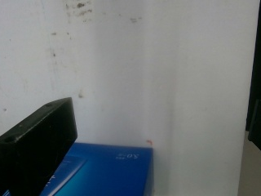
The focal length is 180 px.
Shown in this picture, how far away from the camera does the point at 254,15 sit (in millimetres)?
214

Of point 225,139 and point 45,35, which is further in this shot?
point 45,35

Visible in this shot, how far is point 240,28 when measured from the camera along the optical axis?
220 mm

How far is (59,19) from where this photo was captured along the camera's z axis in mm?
273

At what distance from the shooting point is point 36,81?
1.016 feet

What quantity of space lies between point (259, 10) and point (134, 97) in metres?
0.20

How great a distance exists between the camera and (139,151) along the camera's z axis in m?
0.28

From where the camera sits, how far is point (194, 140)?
27.2 cm

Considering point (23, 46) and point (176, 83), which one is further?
point (23, 46)

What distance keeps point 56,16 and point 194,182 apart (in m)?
0.34

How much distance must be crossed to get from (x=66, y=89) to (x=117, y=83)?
0.09 metres

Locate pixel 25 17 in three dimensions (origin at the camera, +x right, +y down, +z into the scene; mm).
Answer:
(-161, -124, 285)

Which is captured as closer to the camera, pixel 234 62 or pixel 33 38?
pixel 234 62

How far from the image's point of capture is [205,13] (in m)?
0.23

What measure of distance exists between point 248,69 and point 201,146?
0.13 m

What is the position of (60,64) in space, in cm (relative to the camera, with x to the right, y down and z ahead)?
(-11.2, -5.4, 29.1)

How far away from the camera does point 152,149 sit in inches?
11.52

